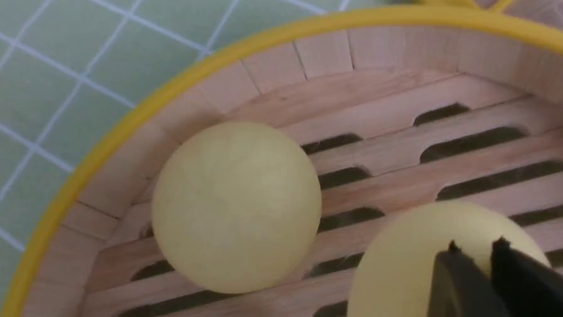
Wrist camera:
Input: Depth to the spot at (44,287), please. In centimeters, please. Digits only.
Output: 20.6
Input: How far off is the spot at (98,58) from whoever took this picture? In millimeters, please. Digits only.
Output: 293
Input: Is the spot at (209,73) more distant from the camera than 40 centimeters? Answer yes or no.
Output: no
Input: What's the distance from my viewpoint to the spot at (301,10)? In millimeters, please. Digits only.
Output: 266
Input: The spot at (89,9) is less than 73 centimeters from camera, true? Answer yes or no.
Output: yes
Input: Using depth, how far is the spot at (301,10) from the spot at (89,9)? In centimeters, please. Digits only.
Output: 12.1
